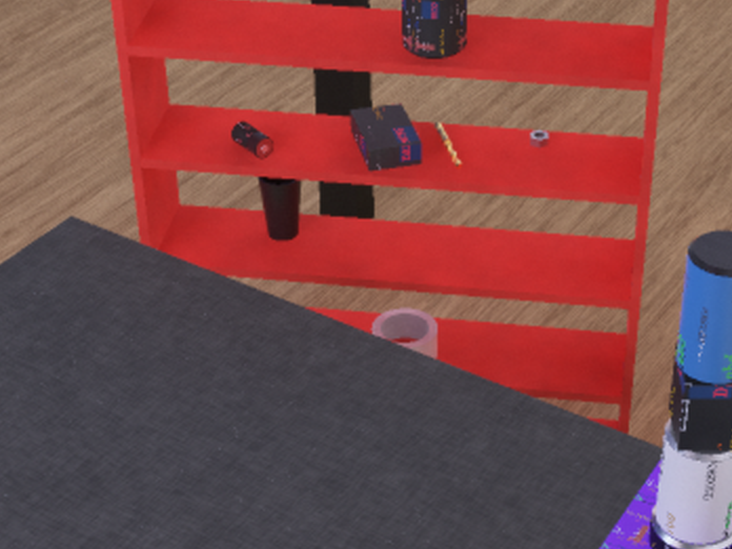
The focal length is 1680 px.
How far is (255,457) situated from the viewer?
1.755m

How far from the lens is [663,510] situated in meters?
1.536

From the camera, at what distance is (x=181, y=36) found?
7.702 ft

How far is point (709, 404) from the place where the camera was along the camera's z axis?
1445mm

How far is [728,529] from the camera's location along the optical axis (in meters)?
1.535

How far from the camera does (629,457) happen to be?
1.741 metres

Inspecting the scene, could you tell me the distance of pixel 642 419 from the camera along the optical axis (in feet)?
9.158

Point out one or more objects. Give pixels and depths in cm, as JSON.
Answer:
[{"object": "box", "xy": [712, 413], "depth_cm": 145.1}, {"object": "can", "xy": [697, 493], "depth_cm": 149.6}]

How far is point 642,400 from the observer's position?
9.291 feet
